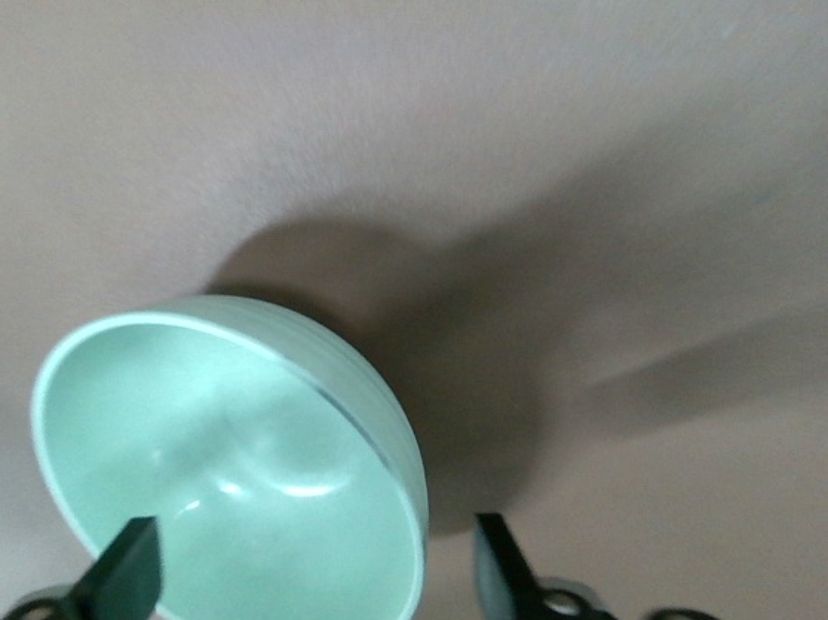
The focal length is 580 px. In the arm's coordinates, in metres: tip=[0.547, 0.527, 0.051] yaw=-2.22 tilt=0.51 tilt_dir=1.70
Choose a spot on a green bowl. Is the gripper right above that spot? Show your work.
Green bowl: pixel (215, 414)
Where the gripper would land: (368, 439)
Offset right in the image ≈ -0.056 m
Offset up in the image ≈ 0.001 m
Image right, in the arm's axes = (cos(yaw), sin(yaw)) = (cos(-2.22), sin(-2.22)) = (-0.605, -0.797)
Image up, in the arm's axes = (-sin(yaw), cos(yaw)) = (0.797, -0.605)
Move = offset right × image right + offset up × image up = -0.056 × (-0.605, -0.797) + 0.001 × (0.797, -0.605) = (0.035, 0.044) m
Target = tip + move = (0.547, 0.527) + (0.035, 0.044) = (0.582, 0.571) m
Length of the move = √(0.035² + 0.044²) = 0.056 m
Lined up (within 0.02 m)? 0.056 ≥ 0.02, so no
